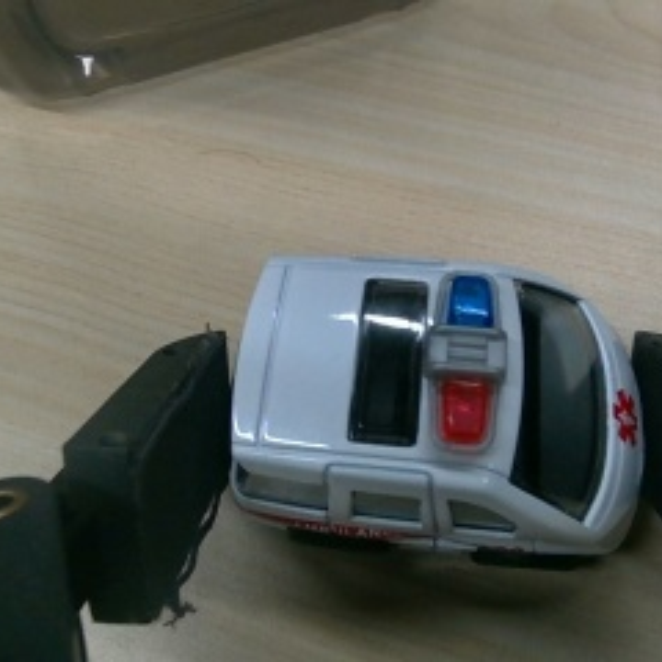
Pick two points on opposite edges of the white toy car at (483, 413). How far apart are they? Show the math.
True size ≈ 5.2 cm
Opposite edges: (236, 391), (637, 427)
Apparent size = √((637 - 236)² + (427 - 391)²) = 403 px
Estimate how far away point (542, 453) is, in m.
0.076
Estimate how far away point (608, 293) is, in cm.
11.6
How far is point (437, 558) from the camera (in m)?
0.100
